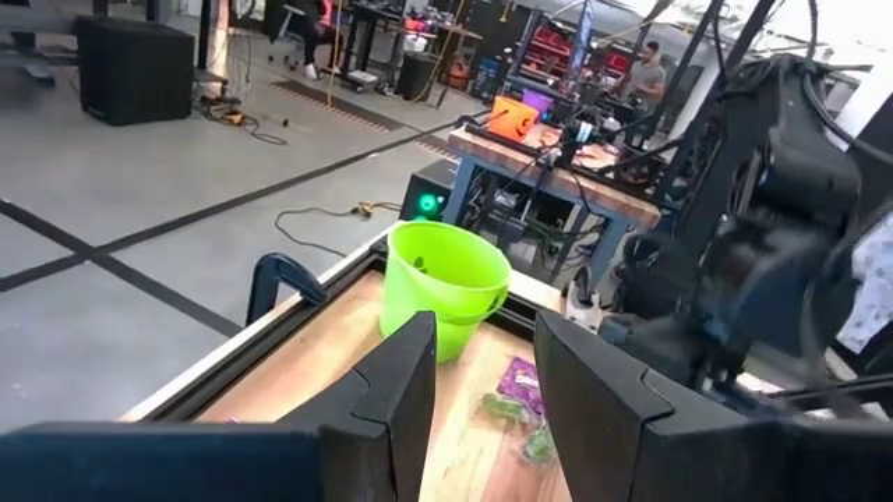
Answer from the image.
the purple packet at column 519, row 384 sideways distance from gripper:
right: 7.0 centimetres
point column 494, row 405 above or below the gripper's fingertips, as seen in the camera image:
below
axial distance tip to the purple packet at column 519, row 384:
34.6 centimetres
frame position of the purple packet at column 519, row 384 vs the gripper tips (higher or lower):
lower
